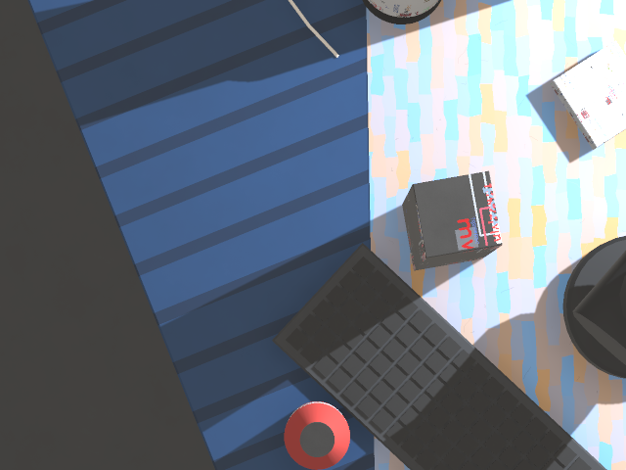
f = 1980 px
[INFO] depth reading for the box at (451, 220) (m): 1.74
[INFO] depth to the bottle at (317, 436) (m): 1.71
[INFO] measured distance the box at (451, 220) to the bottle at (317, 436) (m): 0.22
